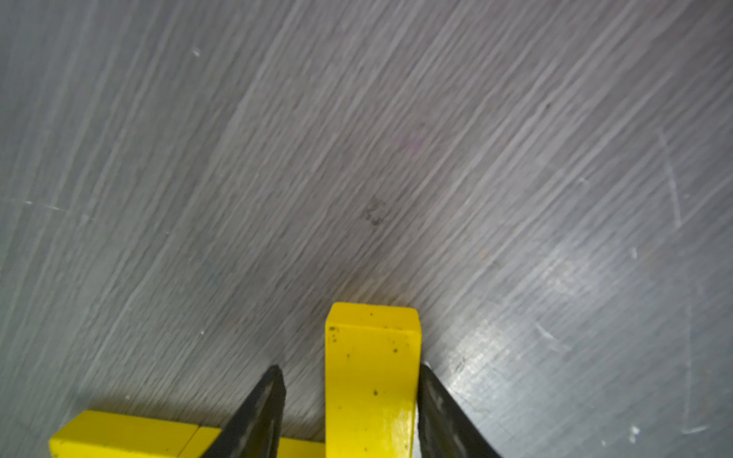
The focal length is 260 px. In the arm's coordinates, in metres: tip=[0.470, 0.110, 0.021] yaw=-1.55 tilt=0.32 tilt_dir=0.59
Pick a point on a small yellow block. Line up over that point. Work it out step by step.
Small yellow block: at (372, 334)
Spot straight below the gripper: (357, 376)
Offset right in the image ≈ 0.007 m
Offset up in the image ≈ 0.024 m
Image right, in the arm's axes = (cos(yaw), sin(yaw)) = (cos(-1.55), sin(-1.55)) = (0.021, -1.000)
Image up, in the arm's axes = (-sin(yaw), cos(yaw)) = (1.000, 0.021)
Move = offset right × image right + offset up × image up = 0.007 × (0.021, -1.000) + 0.024 × (1.000, 0.021) = (0.024, -0.006) m
Target = tip + move = (0.470, 0.110) + (0.024, -0.006) = (0.494, 0.104) m
Distance to move = √(0.024² + (-0.006)²) = 0.025 m
Lined up before the move (within 0.02 m)? 0.025 ≥ 0.02, so no
